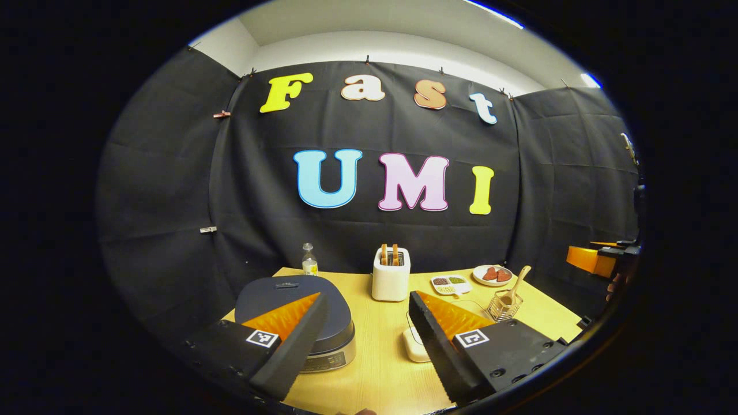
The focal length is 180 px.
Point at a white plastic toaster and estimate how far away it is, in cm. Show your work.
Location: (391, 279)
Edge pixels: (372, 273), (409, 275)
Size in the image = √((409 - 372)² + (275 - 273)²) = 37 px
Physical size ≈ 11.9 cm
Distance from the camera = focal length × physical size / size in the image = 180 × 11.9 / 37 = 57.9 cm
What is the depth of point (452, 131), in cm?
81.3
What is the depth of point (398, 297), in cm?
56.6
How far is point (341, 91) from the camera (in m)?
0.795
